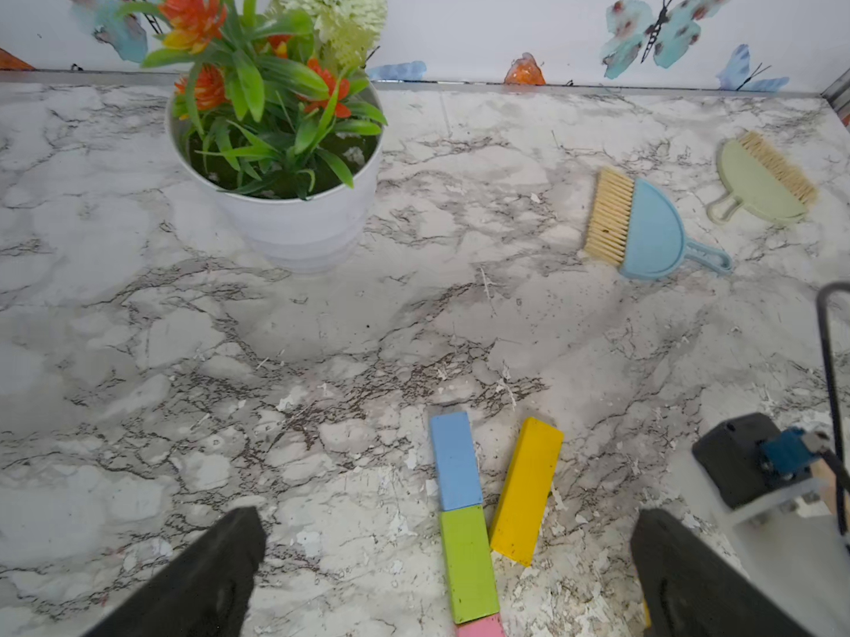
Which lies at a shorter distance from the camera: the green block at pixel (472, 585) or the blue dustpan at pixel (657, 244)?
green block
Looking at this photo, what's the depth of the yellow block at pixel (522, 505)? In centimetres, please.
27.5
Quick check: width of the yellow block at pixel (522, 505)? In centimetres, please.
3.2
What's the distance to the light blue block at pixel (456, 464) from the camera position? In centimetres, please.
27.8
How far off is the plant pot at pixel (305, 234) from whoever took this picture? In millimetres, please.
252
